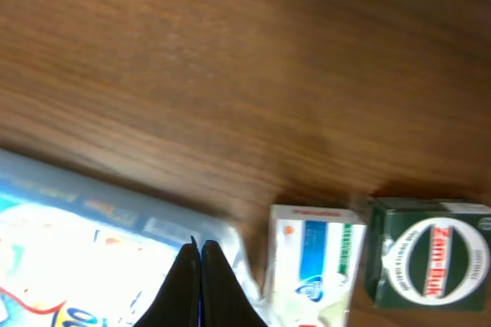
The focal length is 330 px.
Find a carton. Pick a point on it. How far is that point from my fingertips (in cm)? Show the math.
Where the fingertips would meet: at (198, 268), depth ~ 9.5 cm
Carton: at (431, 235), depth ~ 19.1 cm
Forward = object depth - fingertip depth = 19.1 - 9.5 = 9.6 cm
Right of the fingertips ~ 13.5 cm
Down from the fingertips ~ 1.7 cm
Straight-line distance = sqrt(forward**2 + right**2 + down**2) = sqrt(9.6**2 + 13.5**2 + 1.7**2) = 16.7 cm
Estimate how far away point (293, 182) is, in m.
0.22
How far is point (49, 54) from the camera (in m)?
0.21
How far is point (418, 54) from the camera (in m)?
0.20
